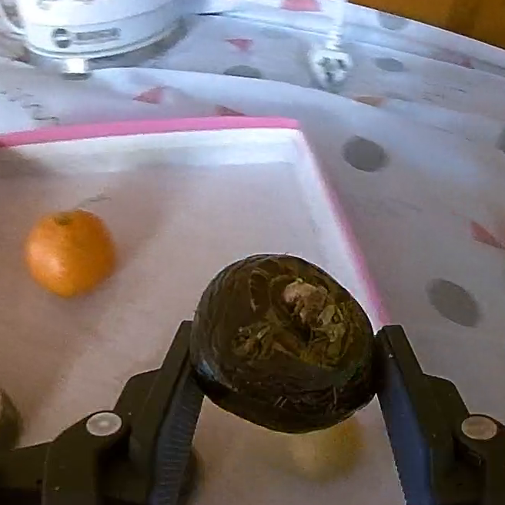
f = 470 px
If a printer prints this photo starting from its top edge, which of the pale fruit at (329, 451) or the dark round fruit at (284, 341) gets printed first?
The dark round fruit.

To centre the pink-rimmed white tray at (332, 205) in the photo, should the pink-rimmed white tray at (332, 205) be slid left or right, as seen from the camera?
Left.

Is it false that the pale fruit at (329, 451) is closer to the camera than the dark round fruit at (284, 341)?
Yes.

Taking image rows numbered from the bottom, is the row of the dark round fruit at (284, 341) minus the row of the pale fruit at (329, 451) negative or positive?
Positive.

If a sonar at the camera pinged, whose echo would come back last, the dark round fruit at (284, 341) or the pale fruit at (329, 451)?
The pale fruit.

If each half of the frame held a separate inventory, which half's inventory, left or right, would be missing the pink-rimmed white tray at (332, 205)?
Left.

